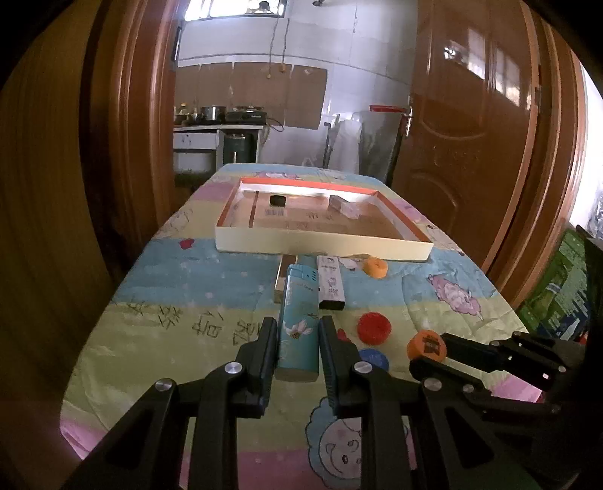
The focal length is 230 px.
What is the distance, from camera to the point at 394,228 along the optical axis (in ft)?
1.295

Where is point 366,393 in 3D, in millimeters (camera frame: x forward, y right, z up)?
(71, 24, -46)

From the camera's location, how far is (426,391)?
62 millimetres

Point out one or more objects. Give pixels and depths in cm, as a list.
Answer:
- teal lighter [299,316]: 12.7 cm
- shallow cream tray [324,247]: 28.4 cm

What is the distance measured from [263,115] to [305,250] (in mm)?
1669

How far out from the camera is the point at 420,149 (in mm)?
913

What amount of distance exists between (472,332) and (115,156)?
0.466 meters

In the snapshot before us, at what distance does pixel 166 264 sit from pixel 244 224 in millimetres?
134

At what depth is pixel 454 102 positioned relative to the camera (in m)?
0.600

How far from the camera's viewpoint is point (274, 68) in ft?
5.198

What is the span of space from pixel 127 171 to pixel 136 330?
193mm

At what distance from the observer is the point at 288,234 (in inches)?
10.59

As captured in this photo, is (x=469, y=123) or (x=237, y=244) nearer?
(x=237, y=244)

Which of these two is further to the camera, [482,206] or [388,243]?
[482,206]

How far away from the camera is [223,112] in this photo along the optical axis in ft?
4.987

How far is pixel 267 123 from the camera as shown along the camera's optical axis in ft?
6.126

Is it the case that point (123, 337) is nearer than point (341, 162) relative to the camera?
Yes

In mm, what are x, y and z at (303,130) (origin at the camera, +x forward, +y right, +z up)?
(1966, 42, 1276)
